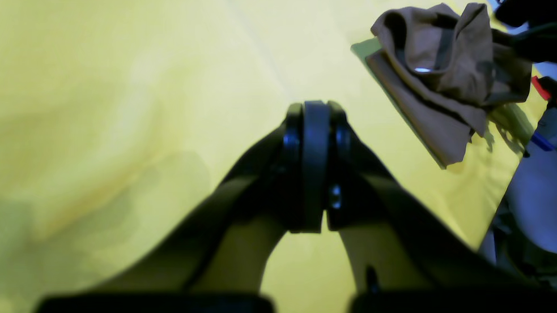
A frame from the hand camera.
depth offset the T-shirt near [439, 69] relative to point [171, 281]:
0.301 m.
distance camera to point [236, 236]:
0.071 m.
point [460, 210] depth beyond point [389, 265]:
0.249 m.
